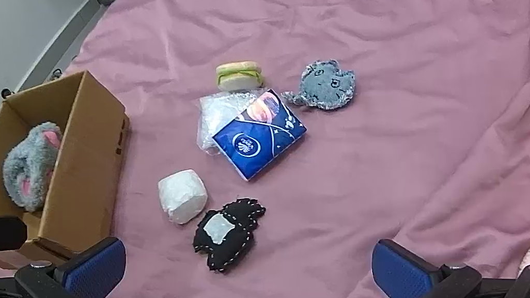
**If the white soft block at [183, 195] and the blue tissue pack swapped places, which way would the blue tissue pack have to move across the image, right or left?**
left

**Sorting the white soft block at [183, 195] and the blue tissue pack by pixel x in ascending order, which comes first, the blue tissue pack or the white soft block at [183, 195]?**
the white soft block

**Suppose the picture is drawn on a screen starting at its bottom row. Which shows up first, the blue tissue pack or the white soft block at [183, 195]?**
the white soft block

